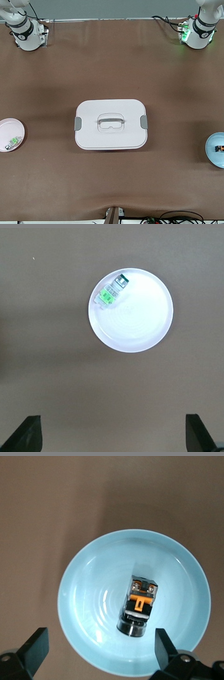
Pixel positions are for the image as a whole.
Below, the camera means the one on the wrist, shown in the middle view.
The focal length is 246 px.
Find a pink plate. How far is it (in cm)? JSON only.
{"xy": [141, 326], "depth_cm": 55.5}
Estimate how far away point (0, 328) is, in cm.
56.1
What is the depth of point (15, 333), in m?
0.563
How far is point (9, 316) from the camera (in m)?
0.556
